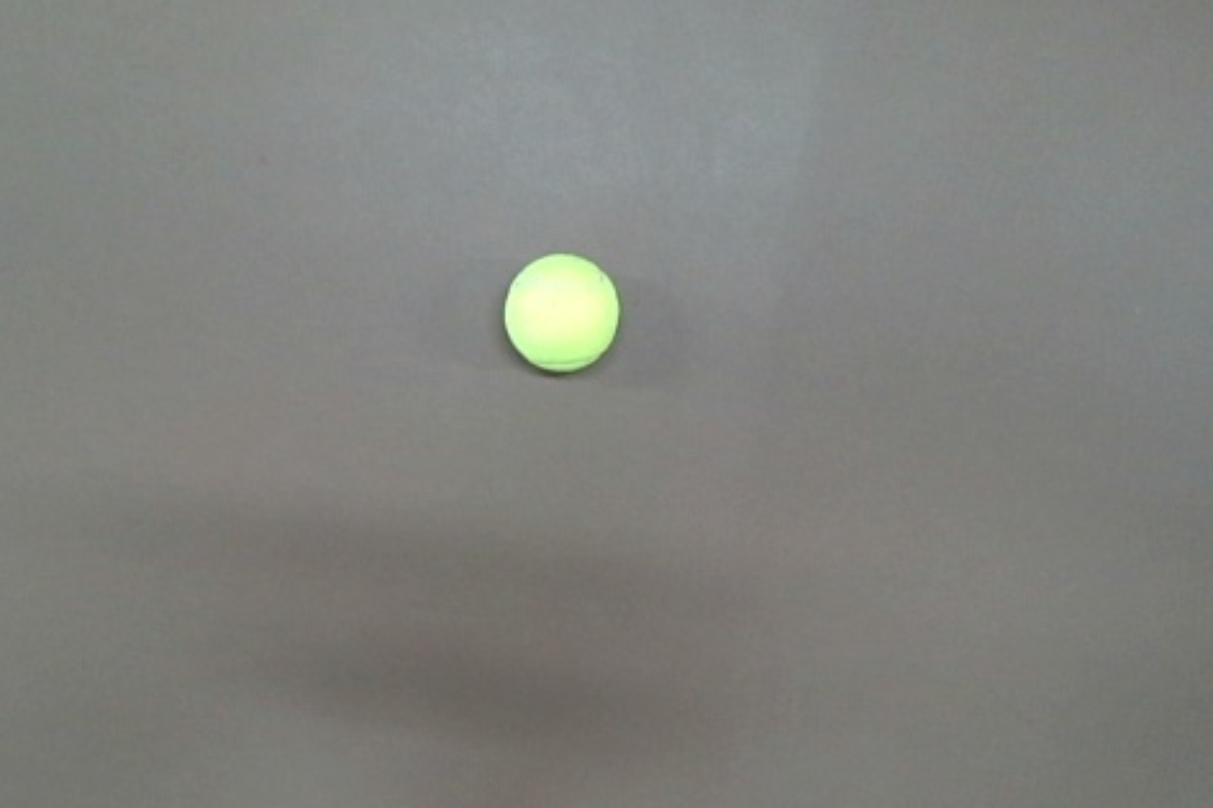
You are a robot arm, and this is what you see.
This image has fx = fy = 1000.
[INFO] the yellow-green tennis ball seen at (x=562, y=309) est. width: 65 mm
